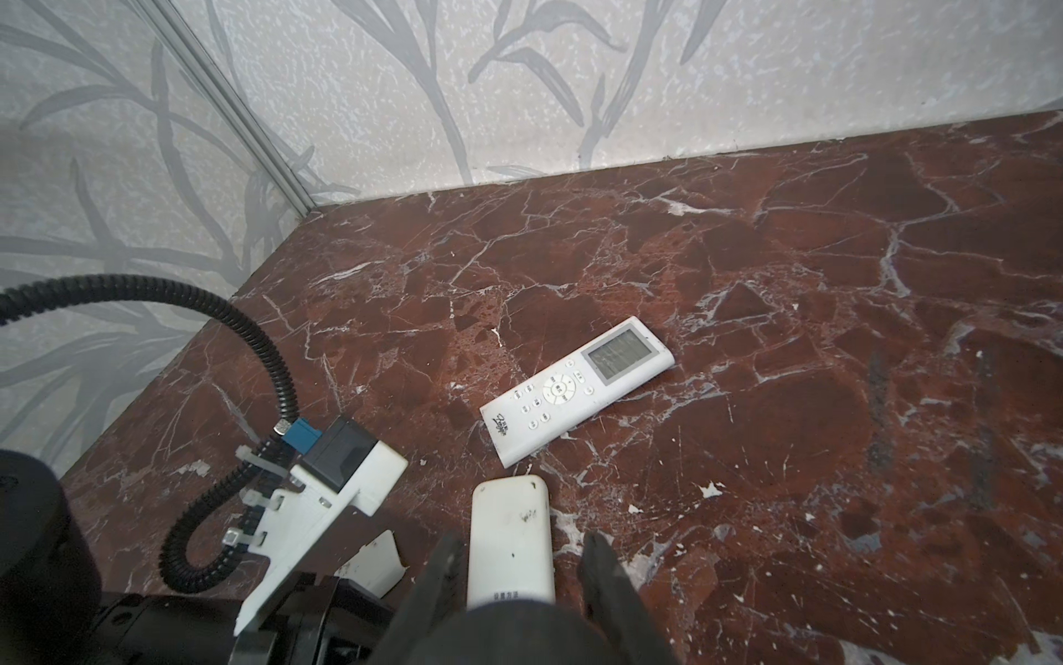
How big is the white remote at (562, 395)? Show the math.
True span ≈ 15.2 cm
Edges: (491, 438), (657, 339)
Span in the image = √((657 - 491)² + (438 - 339)²) = 193 px
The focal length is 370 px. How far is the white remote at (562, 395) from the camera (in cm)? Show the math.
Depth = focal length · true span / span in the image = 370 · 15.2 / 193 = 29.1 cm
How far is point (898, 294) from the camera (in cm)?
28.6
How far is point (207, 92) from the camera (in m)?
0.633
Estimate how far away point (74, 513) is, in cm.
40.8
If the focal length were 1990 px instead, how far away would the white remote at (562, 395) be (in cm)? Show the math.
Depth = focal length · true span / span in the image = 1990 · 15.2 / 193 = 156.7 cm
